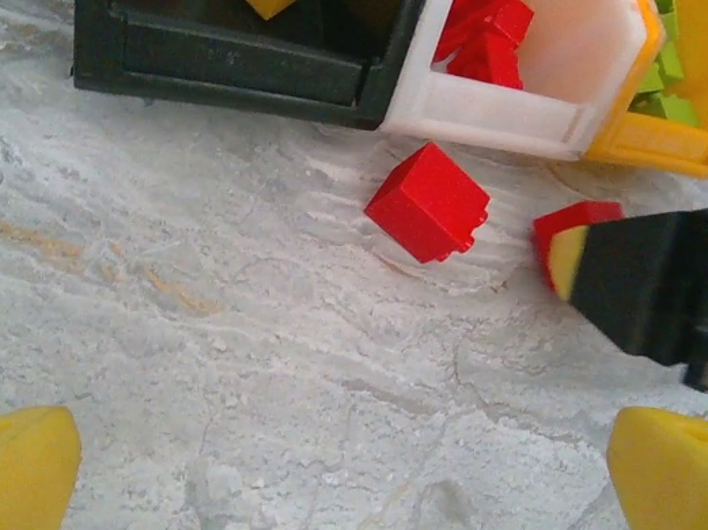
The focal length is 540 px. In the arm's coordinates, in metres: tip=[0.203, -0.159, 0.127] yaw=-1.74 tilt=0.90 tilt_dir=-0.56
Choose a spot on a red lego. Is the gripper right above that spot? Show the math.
Red lego: pixel (427, 205)
Where the gripper would land: (203, 439)
Offset right in the picture ≈ 0.079 m
Offset up in the picture ≈ 0.093 m
Picture right, in the arm's axes = (cos(yaw), sin(yaw)) = (cos(-1.74), sin(-1.74)) = (-0.168, -0.986)
Picture up, in the arm's axes = (-sin(yaw), cos(yaw)) = (0.986, -0.168)
Move = offset right · picture right + offset up · picture up = 0.079 · (-0.168, -0.986) + 0.093 · (0.986, -0.168) = (0.078, -0.094) m
New position = tip + move = (0.203, -0.159) + (0.078, -0.094) = (0.281, -0.253) m
Length of the move = √(0.078² + (-0.094)²) = 0.122 m
Lined up (within 0.02 m)? 0.122 ≥ 0.02, so no
